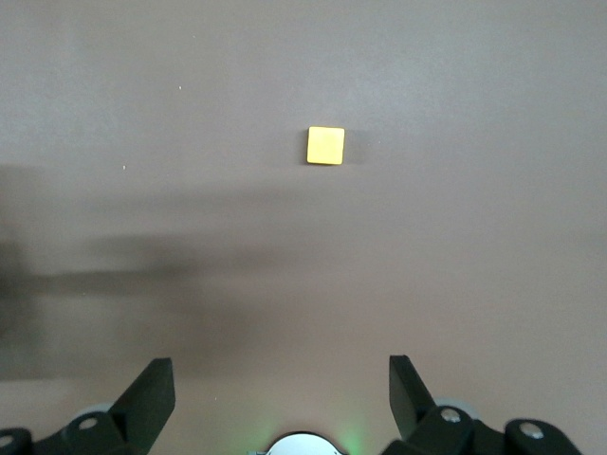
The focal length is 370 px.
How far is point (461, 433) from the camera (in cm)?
9.7
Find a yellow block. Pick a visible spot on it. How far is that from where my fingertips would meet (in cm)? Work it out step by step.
Where the fingertips would meet: at (281, 362), depth ≈ 16.4 cm
Yellow block: at (325, 141), depth ≈ 52.7 cm
Forward = object depth - fingertip depth = 52.7 - 16.4 = 36.3 cm
Right of the fingertips ≈ 3.9 cm
Down from the fingertips ≈ -18.5 cm
Total distance = sqrt(forward^2 + right^2 + down^2) = sqrt(36.3^2 + 3.9^2 + (-18.5)^2) = 40.9 cm
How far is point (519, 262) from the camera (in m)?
0.606
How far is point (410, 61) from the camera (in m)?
0.535
